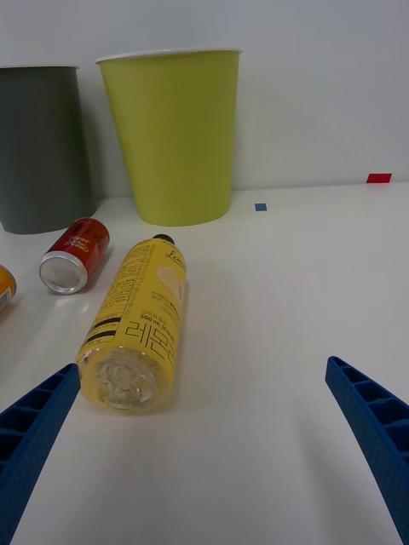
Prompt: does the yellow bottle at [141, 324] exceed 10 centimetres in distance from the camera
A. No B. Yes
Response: B

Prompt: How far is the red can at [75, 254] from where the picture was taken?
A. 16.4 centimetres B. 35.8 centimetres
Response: B

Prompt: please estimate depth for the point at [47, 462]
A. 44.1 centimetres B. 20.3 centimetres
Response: B

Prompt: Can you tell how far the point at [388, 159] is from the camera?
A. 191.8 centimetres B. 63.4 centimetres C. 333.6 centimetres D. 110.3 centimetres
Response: B

